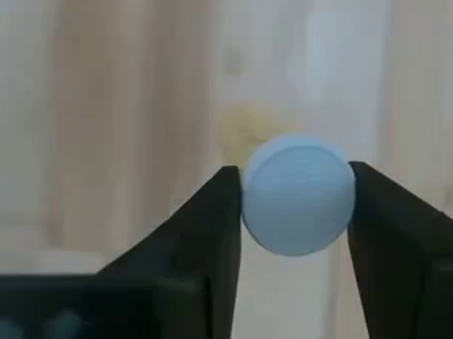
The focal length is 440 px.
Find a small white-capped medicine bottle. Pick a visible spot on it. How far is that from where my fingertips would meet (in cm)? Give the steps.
Where the fingertips would meet: pixel (279, 181), depth: about 10.9 cm
Small white-capped medicine bottle: pixel (298, 194), depth: about 9.2 cm
Ahead = object depth - fingertip depth = 9.2 - 10.9 = -1.7 cm
Right of the fingertips: about 0.2 cm
Down from the fingertips: about 0.0 cm
Total distance = sqrt(ahead^2 + right^2 + down^2) = sqrt((-1.7)^2 + 0.2^2 + 0.0^2) = 1.7 cm
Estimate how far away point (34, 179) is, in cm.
22.5
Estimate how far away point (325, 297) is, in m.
0.244
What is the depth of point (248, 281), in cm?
23.9
